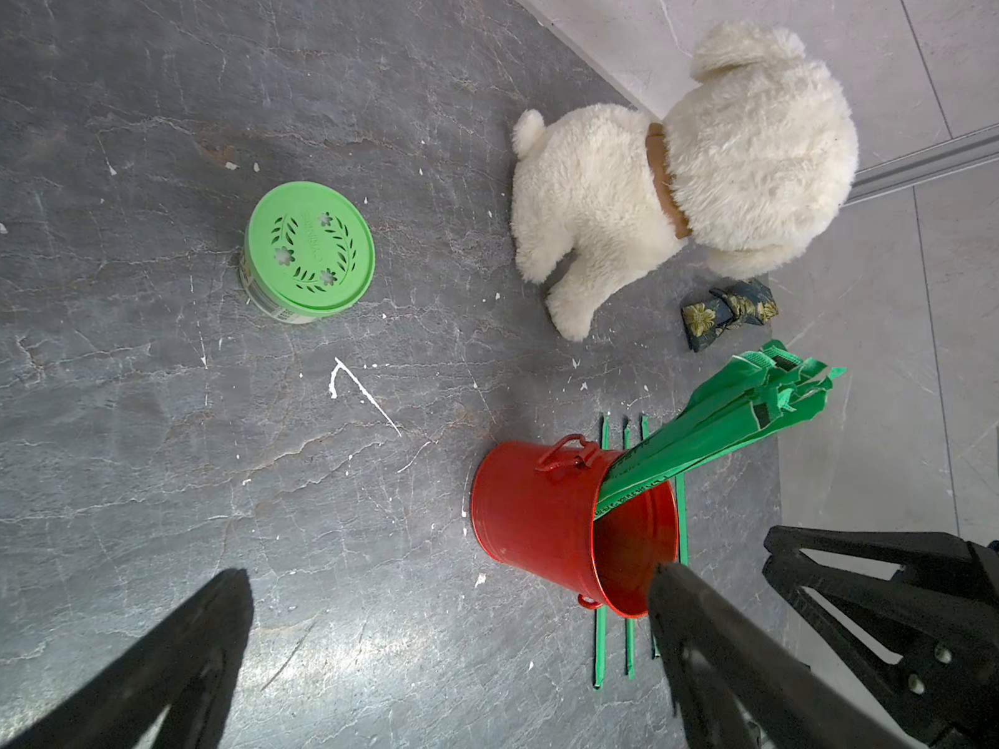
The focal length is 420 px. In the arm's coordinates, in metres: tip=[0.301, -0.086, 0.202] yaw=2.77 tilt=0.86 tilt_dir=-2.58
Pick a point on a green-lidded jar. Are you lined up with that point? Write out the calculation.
Green-lidded jar: pixel (310, 245)
Going straight down, the gripper lands at: (271, 502)
Offset right in the picture ≈ -0.002 m
Offset up in the picture ≈ 0.129 m
Picture right, in the arm's axes = (cos(yaw), sin(yaw)) = (cos(2.77), sin(2.77)) = (-0.932, 0.363)
Picture up, in the arm's axes = (-sin(yaw), cos(yaw)) = (-0.363, -0.932)
Move = offset right * picture right + offset up * picture up = -0.002 * (-0.932, 0.363) + 0.129 * (-0.363, -0.932) = (-0.045, -0.121) m
New position = tip + move = (0.301, -0.086) + (-0.045, -0.121) = (0.256, -0.207) m
Distance to move = sqrt((-0.045)^2 + (-0.121)^2) = 0.129 m
Lined up (within 0.02 m)? 0.129 >= 0.02, so no
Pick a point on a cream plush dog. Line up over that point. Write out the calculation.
Cream plush dog: pixel (738, 173)
Going straight down, the gripper lands at: (271, 502)
Offset right in the picture ≈ 0.232 m
Offset up in the picture ≈ 0.191 m
Picture right, in the arm's axes = (cos(yaw), sin(yaw)) = (cos(2.77), sin(2.77)) = (-0.932, 0.363)
Picture up, in the arm's axes = (-sin(yaw), cos(yaw)) = (-0.363, -0.932)
Move = offset right * picture right + offset up * picture up = 0.232 * (-0.932, 0.363) + 0.191 * (-0.363, -0.932) = (-0.286, -0.094) m
New position = tip + move = (0.301, -0.086) + (-0.286, -0.094) = (0.015, -0.180) m
Distance to move = sqrt((-0.286)^2 + (-0.094)^2) = 0.301 m
Already lined up (within 0.02 m)? 0.301 >= 0.02, so no
